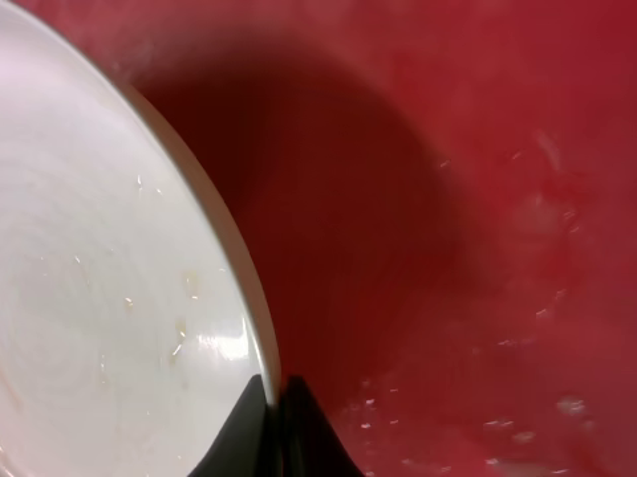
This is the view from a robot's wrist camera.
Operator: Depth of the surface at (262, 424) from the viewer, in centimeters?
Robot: 7.0
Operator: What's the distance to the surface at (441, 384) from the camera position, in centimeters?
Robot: 12.1
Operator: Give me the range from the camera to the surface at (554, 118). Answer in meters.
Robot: 0.100
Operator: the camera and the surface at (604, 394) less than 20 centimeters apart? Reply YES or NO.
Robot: YES
